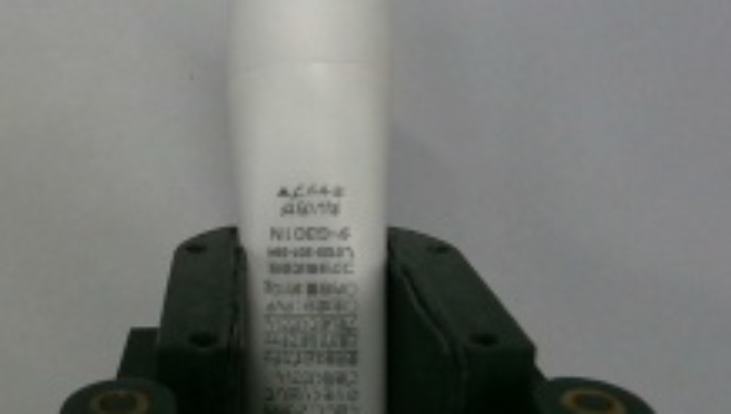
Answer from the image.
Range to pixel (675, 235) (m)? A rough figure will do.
About 0.14 metres.

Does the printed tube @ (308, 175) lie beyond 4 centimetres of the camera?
Yep.

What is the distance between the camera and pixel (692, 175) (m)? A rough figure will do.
About 0.14 metres.

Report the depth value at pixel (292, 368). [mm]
About 86 millimetres.

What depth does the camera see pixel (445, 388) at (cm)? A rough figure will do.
About 7 centimetres.

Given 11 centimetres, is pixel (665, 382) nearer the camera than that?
Nope.

